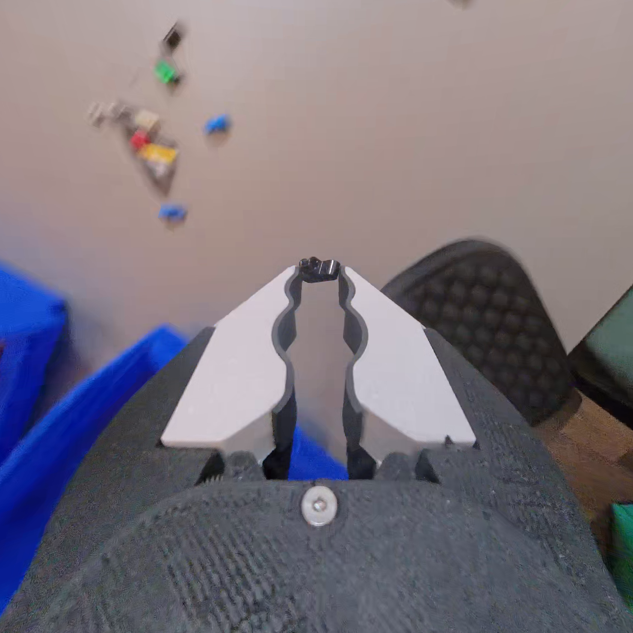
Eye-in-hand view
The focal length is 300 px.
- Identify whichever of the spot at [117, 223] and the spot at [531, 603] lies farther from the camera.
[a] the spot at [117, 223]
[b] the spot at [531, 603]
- a
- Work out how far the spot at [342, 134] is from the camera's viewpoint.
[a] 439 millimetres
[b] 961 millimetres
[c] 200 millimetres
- c
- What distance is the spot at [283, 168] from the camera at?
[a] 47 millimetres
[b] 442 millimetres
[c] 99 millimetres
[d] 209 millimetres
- d
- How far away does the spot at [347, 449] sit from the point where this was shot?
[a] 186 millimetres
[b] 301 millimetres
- b
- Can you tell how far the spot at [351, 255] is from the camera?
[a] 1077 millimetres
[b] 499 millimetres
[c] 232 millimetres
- c
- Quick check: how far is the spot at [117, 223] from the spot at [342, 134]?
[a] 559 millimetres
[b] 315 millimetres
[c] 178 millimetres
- c
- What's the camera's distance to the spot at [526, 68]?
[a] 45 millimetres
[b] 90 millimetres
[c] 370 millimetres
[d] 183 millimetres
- d
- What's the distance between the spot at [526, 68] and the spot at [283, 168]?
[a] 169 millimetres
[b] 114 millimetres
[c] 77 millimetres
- a
